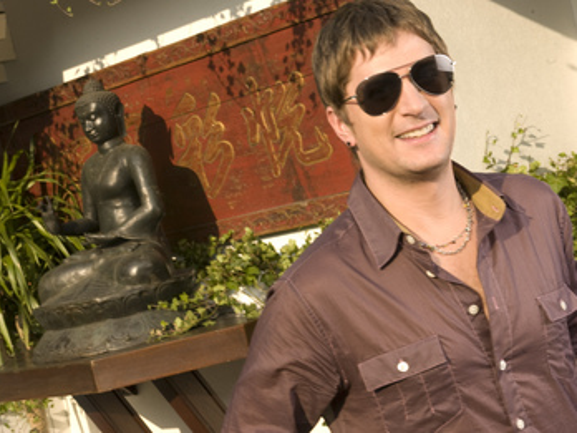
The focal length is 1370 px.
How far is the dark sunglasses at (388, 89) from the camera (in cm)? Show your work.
Edges: (344, 102), (454, 65)
Physical span ≈ 15.0 cm
Span in the image = √((454 - 344)² + (102 - 65)²) = 116 px
Distance from the camera = focal length · physical span / span in the image = 1370 · 15.0 / 116 = 177.2 cm
